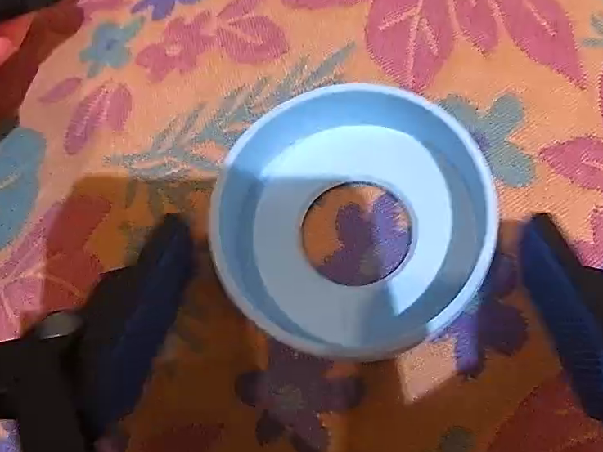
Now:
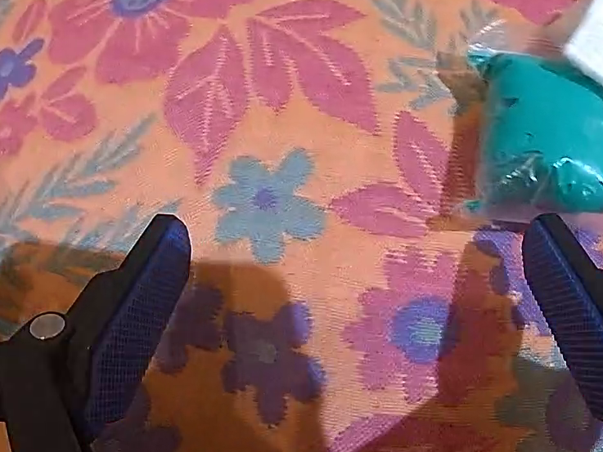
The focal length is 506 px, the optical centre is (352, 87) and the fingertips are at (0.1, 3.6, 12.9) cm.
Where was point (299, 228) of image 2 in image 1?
[511, 174]
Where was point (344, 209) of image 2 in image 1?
[553, 159]
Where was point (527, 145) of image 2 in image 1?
out of view
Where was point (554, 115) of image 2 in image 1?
out of view
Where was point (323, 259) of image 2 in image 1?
[533, 208]
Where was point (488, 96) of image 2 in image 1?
out of view
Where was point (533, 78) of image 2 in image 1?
out of view
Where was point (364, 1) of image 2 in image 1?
out of view
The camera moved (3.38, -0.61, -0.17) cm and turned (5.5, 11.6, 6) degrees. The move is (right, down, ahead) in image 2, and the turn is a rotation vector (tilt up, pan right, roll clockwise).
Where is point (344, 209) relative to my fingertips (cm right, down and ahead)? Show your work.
Match in image 1: (553, 159)
Lens distortion: too large to triangulate
Depth by eye ≈ 14.1 cm
Right of the camera = (x - centre x) * depth / focal length = (344 - 352) * 14.1 / 506 = -0.2 cm
Down from the camera = (y - centre y) * depth / focal length = (209 - 87) * 14.1 / 506 = 3.4 cm
From the fingertips = (right, down, depth) - fingertips = (-0.2, 3.4, 14.1) - (0.1, 3.6, 12.9) = (-0.3, -0.2, 1.2) cm
Would closing now pinch that exact spot? maybe
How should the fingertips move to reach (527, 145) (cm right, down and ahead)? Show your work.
Match in image 1: out of view, so can't triangulate
Depth by eye ≈ 12.1 cm
Right of the camera ≈ 4.4 cm
Down from the camera ≈ 1.5 cm
From the fingertips = (right, down, depth) - fingertips = (4.4, 1.5, 12.1) - (0.1, 3.6, 12.9) = (4.3, -2.1, -0.8) cm
Would closing now pinch that exact spot? no
